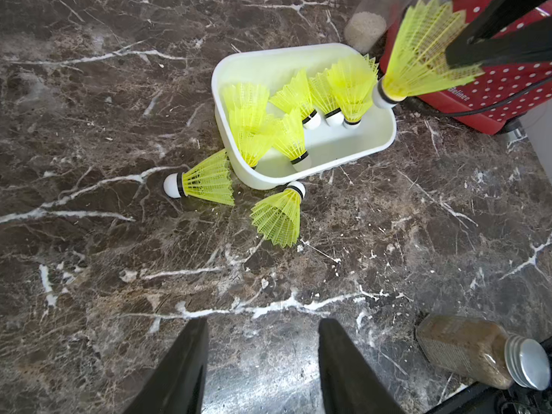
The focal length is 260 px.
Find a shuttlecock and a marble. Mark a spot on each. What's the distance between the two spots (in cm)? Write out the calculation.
Shuttlecock: pixel (205, 182), depth: about 28.1 cm
Marble: pixel (61, 57), depth: about 31.6 cm
Offset in the image plane: about 23.7 cm
Depth offset = 31.6 - 28.1 = 3.5 cm
Straight-line distance = sqrt(offset in the image plane^2 + depth offset^2) = sqrt(23.7^2 + 3.5^2) = 24.0 cm
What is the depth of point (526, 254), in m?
0.458
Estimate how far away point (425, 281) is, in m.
0.378
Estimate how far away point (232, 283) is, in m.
0.299
